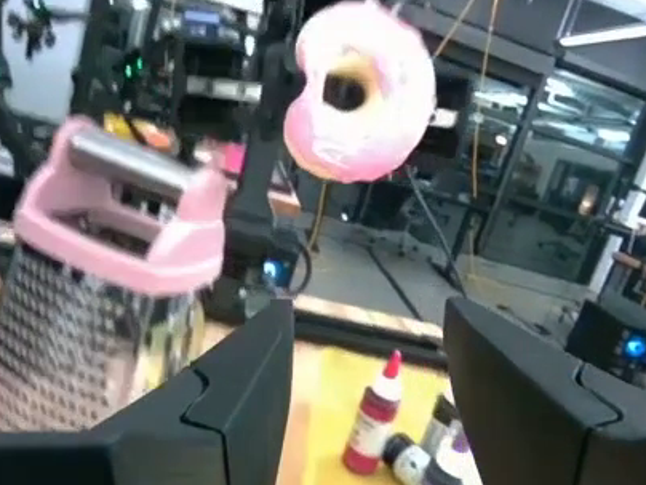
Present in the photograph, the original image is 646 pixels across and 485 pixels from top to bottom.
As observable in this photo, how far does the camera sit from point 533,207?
5141 mm

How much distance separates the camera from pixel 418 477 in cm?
46.8

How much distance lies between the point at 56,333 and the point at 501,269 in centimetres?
537.1

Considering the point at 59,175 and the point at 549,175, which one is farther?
the point at 549,175

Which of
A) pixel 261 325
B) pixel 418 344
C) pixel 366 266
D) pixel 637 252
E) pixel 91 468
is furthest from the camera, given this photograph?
pixel 366 266

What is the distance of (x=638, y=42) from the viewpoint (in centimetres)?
472.5

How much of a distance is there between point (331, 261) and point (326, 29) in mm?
4031

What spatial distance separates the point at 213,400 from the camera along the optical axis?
0.213 ft

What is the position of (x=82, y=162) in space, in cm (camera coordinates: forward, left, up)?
(30.7, 14.1, 4.7)

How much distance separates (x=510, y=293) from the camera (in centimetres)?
481.4

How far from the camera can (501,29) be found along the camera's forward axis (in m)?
4.50

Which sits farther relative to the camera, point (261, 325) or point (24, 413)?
point (24, 413)

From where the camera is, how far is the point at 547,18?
450.8 centimetres

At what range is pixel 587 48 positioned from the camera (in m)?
4.68

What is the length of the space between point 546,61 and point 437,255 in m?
2.04

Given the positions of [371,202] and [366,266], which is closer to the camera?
[366,266]

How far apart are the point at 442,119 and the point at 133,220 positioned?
21.7 cm

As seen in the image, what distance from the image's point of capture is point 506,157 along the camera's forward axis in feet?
16.24

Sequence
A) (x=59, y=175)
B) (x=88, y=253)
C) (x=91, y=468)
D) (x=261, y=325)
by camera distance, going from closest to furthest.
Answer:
(x=91, y=468) < (x=261, y=325) < (x=88, y=253) < (x=59, y=175)

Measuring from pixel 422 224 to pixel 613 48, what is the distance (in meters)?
2.37

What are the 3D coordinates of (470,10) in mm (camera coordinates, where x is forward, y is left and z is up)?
(4433, -1273, 1995)

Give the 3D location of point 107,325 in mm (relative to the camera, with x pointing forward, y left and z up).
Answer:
(286, 117, -45)

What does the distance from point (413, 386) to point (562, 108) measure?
489.5 cm
